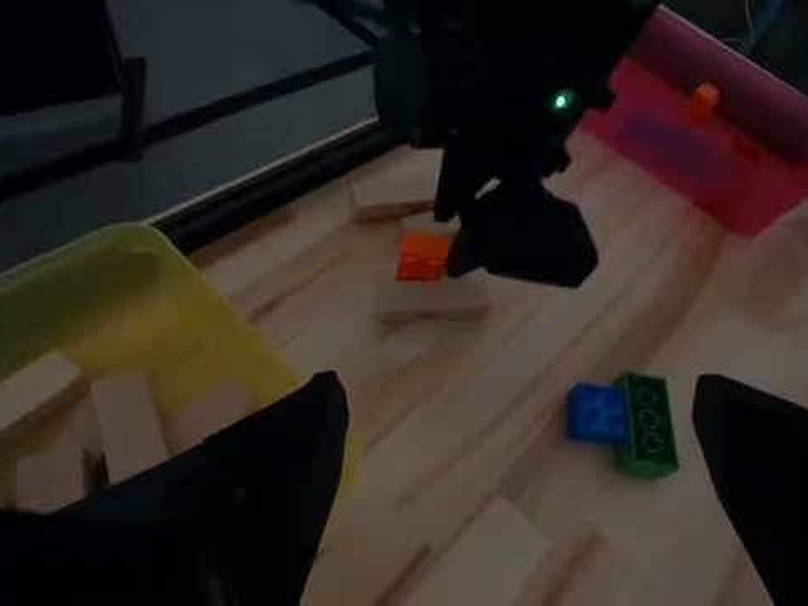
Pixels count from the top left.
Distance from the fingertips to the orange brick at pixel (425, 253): 27.5 cm.
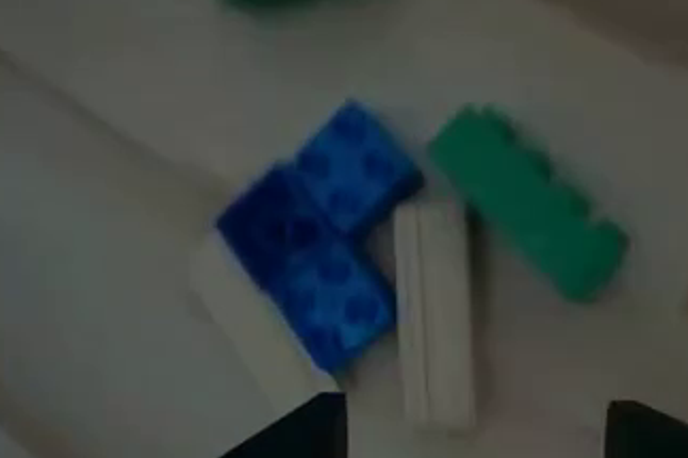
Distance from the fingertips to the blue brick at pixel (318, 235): 13.3 cm.
